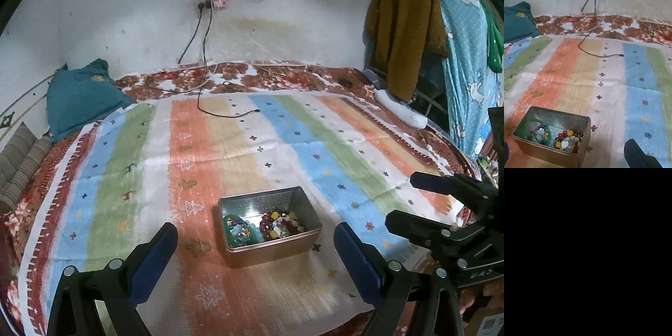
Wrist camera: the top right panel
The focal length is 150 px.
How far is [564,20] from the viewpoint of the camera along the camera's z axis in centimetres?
102.2

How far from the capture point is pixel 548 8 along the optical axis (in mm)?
1088

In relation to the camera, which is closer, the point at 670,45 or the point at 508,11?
the point at 670,45

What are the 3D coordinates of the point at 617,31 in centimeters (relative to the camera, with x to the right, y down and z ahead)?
(18.7, -33.2, 88.6)

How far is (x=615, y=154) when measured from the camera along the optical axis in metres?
0.286

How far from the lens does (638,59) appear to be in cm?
62.7

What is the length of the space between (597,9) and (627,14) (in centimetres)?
22.4

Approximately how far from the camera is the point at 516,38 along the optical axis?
82.4 centimetres

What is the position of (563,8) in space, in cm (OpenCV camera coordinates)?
(-17.3, -60.8, 107.1)

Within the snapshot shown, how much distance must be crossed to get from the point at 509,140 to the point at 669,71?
2.049 feet

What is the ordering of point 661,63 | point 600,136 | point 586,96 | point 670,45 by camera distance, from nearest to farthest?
point 600,136 → point 586,96 → point 661,63 → point 670,45

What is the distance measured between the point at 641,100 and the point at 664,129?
0.112 m

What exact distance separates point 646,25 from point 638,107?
2.440ft

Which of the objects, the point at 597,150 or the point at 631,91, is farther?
the point at 631,91

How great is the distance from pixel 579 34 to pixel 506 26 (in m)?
0.494

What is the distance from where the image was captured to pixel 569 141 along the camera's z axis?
312mm

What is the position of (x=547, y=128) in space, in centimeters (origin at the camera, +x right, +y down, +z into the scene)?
(-9.5, 10.4, 32.6)

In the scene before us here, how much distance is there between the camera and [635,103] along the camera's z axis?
41.0cm

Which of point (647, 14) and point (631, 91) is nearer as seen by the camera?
point (631, 91)

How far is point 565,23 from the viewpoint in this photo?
38.80 inches

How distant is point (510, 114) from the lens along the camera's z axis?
36.4 centimetres

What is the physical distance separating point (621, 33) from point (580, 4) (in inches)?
17.09

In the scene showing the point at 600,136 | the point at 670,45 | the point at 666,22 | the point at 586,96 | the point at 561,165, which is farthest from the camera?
the point at 666,22
